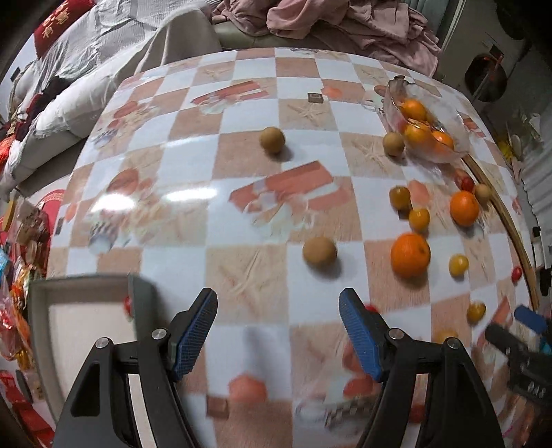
pixel (214, 194) depth value: 18 centimeters
range pixel (286, 199) to pixel (342, 138): 10 centimeters
range to pixel (395, 213): 18 centimeters
distance between pixel (364, 376) and pixel (395, 213): 15 centimeters
pixel (364, 376) depth: 13 centimeters
distance from camera to pixel (342, 138): 21 centimeters
